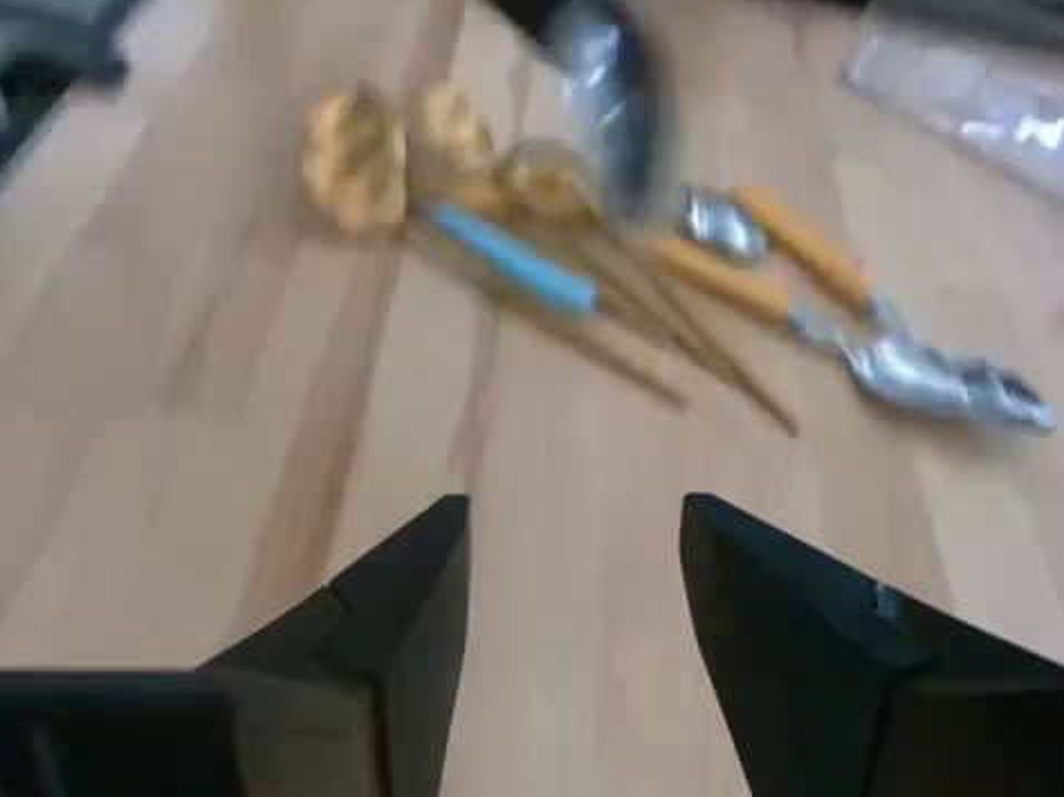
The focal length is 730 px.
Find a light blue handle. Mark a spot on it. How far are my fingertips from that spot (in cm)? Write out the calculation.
Where the fingertips would meet: at (576, 518), depth: about 10.9 cm
Light blue handle: at (569, 290), depth: about 32.4 cm
Forward = object depth - fingertip depth = 32.4 - 10.9 = 21.5 cm
Right of the fingertips: about 1.7 cm
Down from the fingertips: about -6.5 cm
Total distance = sqrt(forward^2 + right^2 + down^2) = sqrt(21.5^2 + 1.7^2 + (-6.5)^2) = 22.5 cm
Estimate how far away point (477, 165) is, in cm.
36.1
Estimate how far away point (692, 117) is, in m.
0.441
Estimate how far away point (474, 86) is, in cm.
42.5
